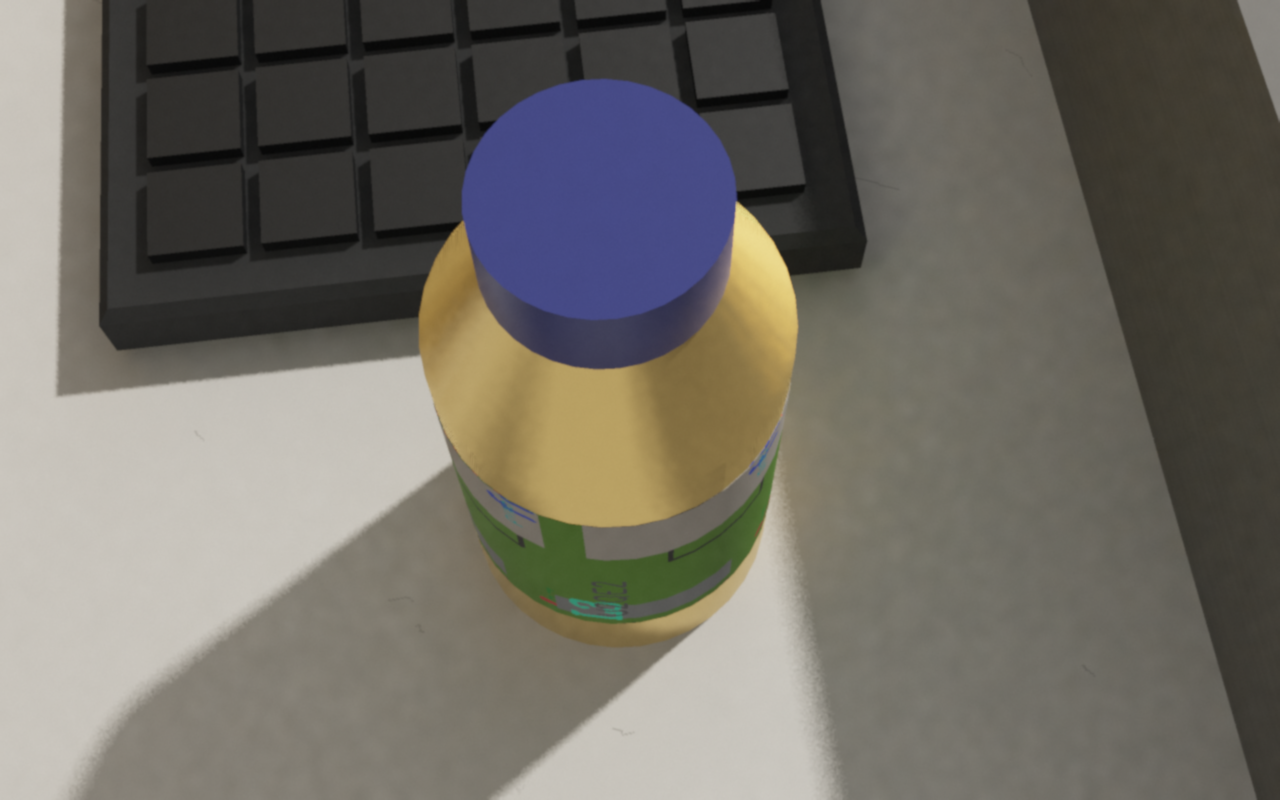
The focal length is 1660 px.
### Is the spot at column 413, row 108 in front of the bottle at column 610, row 362, as seen from the camera? Return JSON.
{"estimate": false}

### Is the spot at column 87, row 420 in front of the spot at column 551, row 255, as seen from the camera? Return JSON.
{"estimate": false}

### Give the depth of the spot at column 375, row 197 relative to the camera. I need it in inches. No need to be exact. Return JSON.
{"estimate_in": 11}

